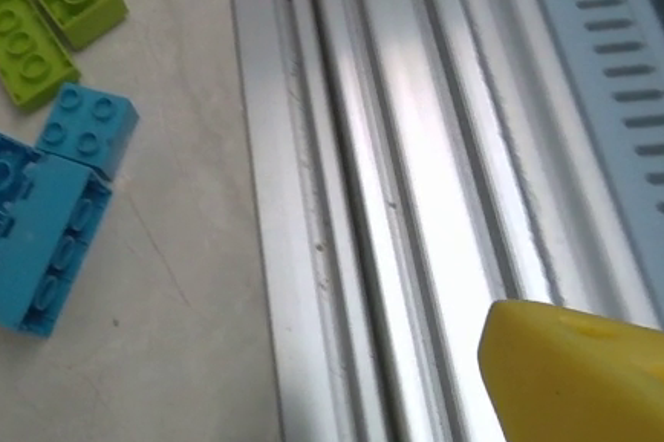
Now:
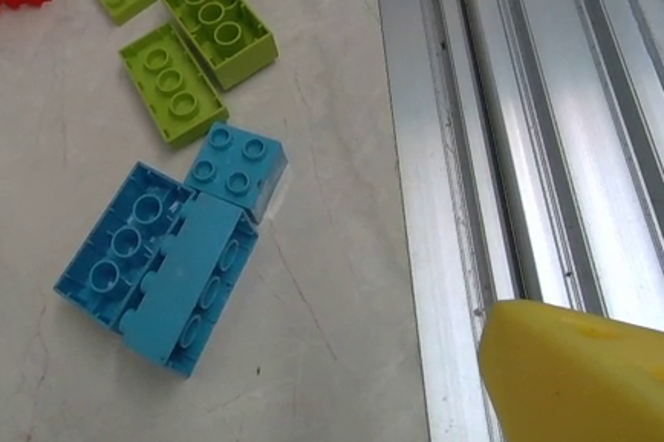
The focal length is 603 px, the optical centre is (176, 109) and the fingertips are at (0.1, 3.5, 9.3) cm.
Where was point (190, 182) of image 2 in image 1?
[40, 145]
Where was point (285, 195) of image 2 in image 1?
[138, 150]
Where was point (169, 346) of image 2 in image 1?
[21, 309]
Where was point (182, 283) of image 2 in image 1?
[33, 246]
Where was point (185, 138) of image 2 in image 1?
[37, 101]
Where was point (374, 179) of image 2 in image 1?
[221, 130]
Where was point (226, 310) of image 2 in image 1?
[83, 269]
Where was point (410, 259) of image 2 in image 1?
[257, 203]
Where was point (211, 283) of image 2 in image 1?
[65, 244]
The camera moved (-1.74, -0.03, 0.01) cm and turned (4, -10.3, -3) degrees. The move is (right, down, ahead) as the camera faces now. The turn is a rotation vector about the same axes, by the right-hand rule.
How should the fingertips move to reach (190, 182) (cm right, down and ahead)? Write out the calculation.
Match in image 1: (40, 145)
Lens distortion: small
Without the rotation = (40, 145) rotated by (-4, 10.3, 3) degrees = (147, 182)
Parallax in x = 147 - 190 = -43 px
Pixels from centre = 147 - 176 = -29 px
Depth = (focal length * move right - pixels from centre * move ahead) / parallax = (603 * (-1.74) - (-29) * 0.01) / (-43) = (-1049.22 - (-0.29)) / (-43) = -1048.93 / (-43) = 24.4 cm
Right of the camera = (x - centre x) * depth / focal length = (190 - 176) * 24.4 / 603 = 0.6 cm
Down from the camera = (y - centre y) * depth / focal length = (182 - 109) * 24.4 / 603 = 3.0 cm
From the fingertips = (right, down, depth) - fingertips = (0.6, 3.0, 24.4) - (0.1, 3.5, 9.3) = (0.5, -0.5, 15.1) cm
Between the fingers? no
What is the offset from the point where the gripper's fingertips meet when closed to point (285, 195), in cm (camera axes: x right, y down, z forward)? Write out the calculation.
Match in image 1: (138, 150)
Lens distortion: small
Without the rotation = (138, 150) rotated by (-4, 10.3, 3) degrees = (244, 194)
Parallax in x = 244 - 285 = -41 px
Pixels from centre = 244 - 176 = 68 px
Depth = (focal length * move right - pixels from centre * move ahead) / parallax = (603 * (-1.74) - 68 * 0.01) / (-41) = (-1049.22 - 0.68) / (-41) = -1049.9 / (-41) = 25.6 cm
Right of the camera = (x - centre x) * depth / focal length = (285 - 176) * 25.6 / 603 = 4.6 cm
Down from the camera = (y - centre y) * depth / focal length = (195 - 109) * 25.6 / 603 = 3.7 cm
From the fingertips = (right, down, depth) - fingertips = (4.6, 3.7, 25.6) - (0.1, 3.5, 9.3) = (4.5, 0.2, 16.3) cm
Between the fingers? no
